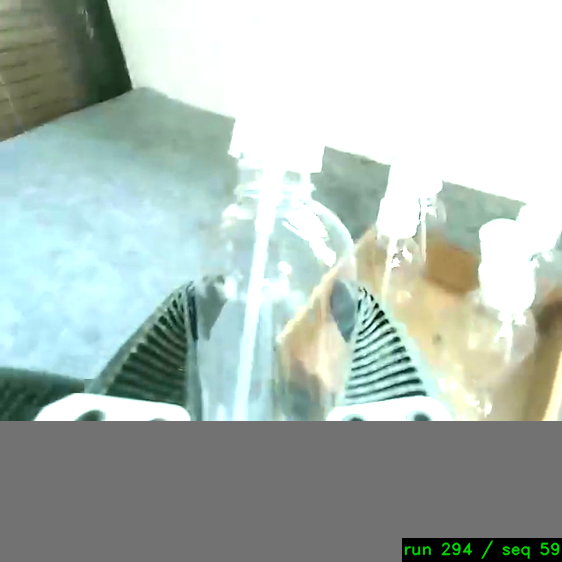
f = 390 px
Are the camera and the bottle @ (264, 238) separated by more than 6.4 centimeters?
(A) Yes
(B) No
(A) Yes

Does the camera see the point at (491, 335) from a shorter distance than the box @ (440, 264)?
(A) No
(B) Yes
(B) Yes

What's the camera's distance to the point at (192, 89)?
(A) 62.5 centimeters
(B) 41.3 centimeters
(A) 62.5 centimeters

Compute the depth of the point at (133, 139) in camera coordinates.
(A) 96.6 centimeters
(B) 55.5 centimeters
(B) 55.5 centimeters

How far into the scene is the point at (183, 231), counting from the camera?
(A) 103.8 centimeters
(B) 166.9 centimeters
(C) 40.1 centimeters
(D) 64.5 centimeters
(C) 40.1 centimeters

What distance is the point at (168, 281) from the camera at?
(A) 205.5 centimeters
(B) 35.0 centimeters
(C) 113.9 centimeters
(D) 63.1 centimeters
(B) 35.0 centimeters

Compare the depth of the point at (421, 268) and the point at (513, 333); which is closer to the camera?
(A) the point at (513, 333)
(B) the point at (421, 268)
(A) the point at (513, 333)

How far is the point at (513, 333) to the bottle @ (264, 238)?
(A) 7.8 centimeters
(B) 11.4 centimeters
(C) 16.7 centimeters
(C) 16.7 centimeters

